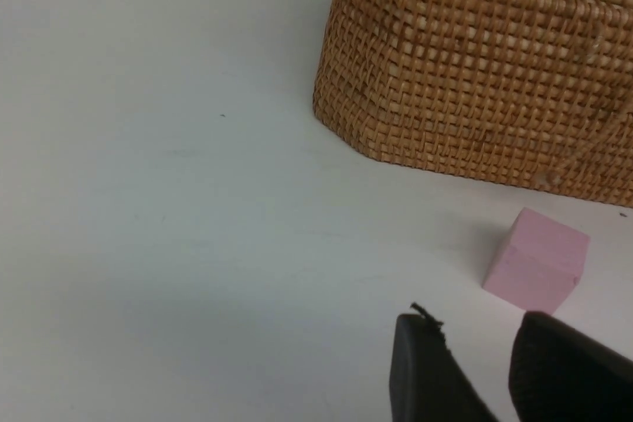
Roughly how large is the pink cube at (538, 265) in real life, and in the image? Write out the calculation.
Actual span ≈ 4.7 cm
Opposite edges: (518, 306), (560, 223)
Span in the image = √((560 - 518)² + (306 - 223)²) = 93 px
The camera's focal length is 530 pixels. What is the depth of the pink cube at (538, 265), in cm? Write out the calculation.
Distance = focal length × actual span / span in the image = 530 × 4.7 / 93 = 26.8 cm
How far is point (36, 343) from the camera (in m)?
0.22
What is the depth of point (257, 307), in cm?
24.7
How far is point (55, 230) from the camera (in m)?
0.26
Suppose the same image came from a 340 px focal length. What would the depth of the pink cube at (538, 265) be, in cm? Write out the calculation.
Distance = focal length × actual span / span in the image = 340 × 4.7 / 93 = 17.2 cm
